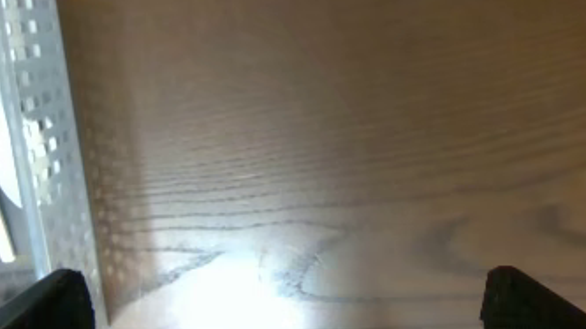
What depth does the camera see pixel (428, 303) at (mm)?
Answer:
roughly 395mm
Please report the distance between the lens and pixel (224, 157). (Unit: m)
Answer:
roughly 0.371m
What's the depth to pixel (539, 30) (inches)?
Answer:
roughly 13.7in
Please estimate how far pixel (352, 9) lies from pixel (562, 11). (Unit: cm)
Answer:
roughly 12.7cm
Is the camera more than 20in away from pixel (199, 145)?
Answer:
no
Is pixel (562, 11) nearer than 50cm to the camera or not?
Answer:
yes
